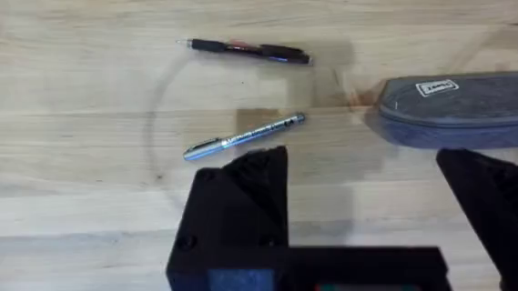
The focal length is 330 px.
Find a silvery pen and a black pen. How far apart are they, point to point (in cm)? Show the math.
Silvery pen: at (244, 136), depth: about 37.5 cm
Black pen: at (248, 50), depth: about 36.1 cm
Gap across the image: about 9.4 cm
Depth gap = 37.5 - 36.1 = 1.4 cm
Distance = sqrt(gap across the image^2 + depth gap^2) = sqrt(9.4^2 + 1.4^2) = 9.5 cm
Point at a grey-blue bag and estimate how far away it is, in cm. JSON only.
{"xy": [482, 110], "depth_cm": 30.0}
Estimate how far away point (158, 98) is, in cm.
36.9
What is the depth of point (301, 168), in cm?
39.0
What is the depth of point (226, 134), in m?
0.379
